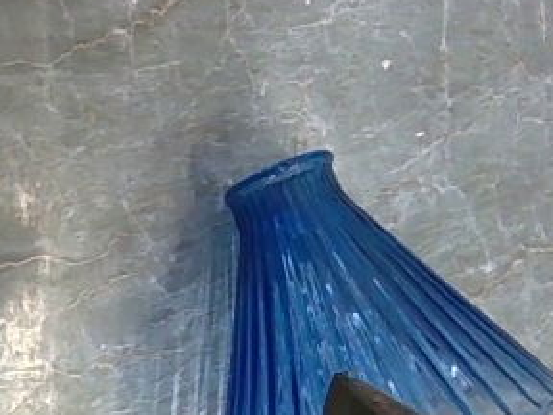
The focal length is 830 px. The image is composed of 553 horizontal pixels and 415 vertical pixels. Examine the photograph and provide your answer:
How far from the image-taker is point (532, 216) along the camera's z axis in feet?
1.033

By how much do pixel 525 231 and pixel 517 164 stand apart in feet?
0.080

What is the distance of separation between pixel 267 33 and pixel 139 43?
40mm

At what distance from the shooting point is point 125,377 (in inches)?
9.21

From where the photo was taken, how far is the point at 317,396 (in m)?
0.211

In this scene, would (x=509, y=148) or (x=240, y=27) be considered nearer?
(x=240, y=27)

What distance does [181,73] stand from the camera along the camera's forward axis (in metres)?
0.235

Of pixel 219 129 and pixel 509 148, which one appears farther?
pixel 509 148

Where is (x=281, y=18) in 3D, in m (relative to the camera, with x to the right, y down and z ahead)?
(0.000, -0.054, 0.251)

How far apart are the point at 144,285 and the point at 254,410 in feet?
0.160

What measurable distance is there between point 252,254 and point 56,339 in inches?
2.30

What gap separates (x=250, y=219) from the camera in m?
0.228

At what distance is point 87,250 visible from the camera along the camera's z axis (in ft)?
0.734

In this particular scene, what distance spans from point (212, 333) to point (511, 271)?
11.9 cm

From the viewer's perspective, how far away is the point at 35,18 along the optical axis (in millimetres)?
210

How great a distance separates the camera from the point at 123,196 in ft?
0.749

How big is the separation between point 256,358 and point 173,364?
3.6cm

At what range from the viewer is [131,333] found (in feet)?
0.766

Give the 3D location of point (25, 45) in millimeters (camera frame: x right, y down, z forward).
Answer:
(-64, -42, 210)

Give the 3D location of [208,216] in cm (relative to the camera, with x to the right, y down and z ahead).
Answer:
(-2.0, 0.3, 24.4)
